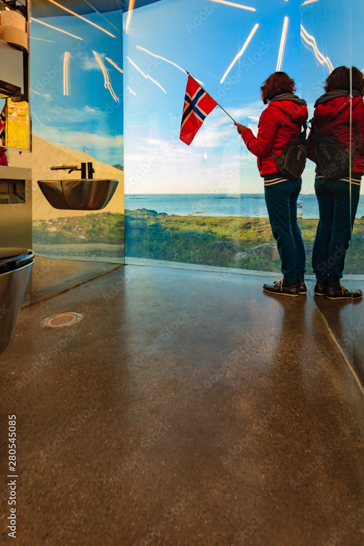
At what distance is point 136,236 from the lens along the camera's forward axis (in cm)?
450

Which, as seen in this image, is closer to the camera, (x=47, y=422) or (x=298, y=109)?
(x=47, y=422)

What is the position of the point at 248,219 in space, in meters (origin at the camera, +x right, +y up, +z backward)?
(0.76, 0.62, -3.94)

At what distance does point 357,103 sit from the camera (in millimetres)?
1679

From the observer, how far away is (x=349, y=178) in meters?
2.03

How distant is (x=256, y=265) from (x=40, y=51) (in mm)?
2891

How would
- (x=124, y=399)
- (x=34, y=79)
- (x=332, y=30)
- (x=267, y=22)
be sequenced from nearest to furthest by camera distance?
(x=124, y=399)
(x=332, y=30)
(x=34, y=79)
(x=267, y=22)

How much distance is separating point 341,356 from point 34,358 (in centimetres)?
169

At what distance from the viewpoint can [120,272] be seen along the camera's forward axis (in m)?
4.07

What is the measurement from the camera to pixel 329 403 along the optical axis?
4.77 feet

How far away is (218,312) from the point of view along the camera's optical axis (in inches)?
105

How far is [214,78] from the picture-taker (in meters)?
3.85

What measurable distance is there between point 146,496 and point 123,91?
4379 mm

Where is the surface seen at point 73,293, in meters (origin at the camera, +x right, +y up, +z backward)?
(-1.01, -0.19, -3.20)

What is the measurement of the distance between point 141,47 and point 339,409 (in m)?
4.36

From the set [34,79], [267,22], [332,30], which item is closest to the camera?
[332,30]

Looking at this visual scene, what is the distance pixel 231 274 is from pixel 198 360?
88.3 inches

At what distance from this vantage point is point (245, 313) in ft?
8.65

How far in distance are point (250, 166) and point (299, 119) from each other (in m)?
1.10

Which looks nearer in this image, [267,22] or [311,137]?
[311,137]

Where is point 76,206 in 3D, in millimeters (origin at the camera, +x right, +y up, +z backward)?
(-940, 589, -3039)

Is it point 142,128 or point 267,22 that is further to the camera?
point 142,128

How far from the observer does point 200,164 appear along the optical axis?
4.05 m
